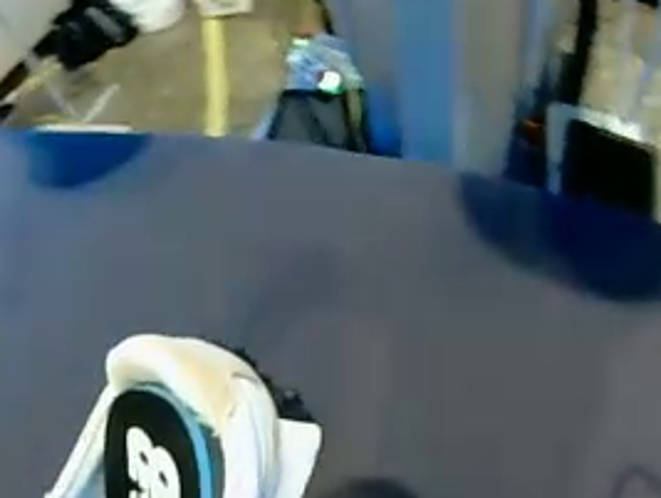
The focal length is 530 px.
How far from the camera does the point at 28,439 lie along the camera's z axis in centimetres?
29.3

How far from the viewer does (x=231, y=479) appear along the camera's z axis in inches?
7.30

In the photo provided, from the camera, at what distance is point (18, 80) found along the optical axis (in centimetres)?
205.4

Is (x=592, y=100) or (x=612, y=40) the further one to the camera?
(x=612, y=40)

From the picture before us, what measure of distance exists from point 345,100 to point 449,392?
0.860 m

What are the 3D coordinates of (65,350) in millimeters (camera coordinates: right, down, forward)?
(-185, 69, 329)

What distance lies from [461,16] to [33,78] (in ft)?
7.199

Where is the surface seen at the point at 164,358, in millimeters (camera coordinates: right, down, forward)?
(-61, 40, 182)

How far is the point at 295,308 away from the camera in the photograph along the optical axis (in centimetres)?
32.2

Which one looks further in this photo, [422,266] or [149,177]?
[149,177]

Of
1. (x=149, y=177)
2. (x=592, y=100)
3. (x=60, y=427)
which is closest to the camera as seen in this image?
(x=60, y=427)

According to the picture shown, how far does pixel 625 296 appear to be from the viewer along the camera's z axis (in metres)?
0.295

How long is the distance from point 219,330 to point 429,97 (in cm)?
47.6

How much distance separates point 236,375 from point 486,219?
0.209m

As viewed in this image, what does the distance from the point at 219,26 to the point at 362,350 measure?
1994 millimetres

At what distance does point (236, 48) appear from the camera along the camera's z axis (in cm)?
185.7

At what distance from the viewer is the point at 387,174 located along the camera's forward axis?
37.1 centimetres

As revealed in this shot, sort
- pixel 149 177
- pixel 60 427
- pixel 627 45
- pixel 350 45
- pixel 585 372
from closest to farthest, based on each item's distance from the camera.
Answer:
pixel 585 372
pixel 60 427
pixel 149 177
pixel 350 45
pixel 627 45

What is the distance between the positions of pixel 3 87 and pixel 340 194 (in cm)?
229.8

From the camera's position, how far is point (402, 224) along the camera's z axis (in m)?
0.345

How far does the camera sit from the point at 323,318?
12.43 inches

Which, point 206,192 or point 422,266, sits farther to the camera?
point 206,192

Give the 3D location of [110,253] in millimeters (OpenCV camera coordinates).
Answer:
(-165, 1, 371)
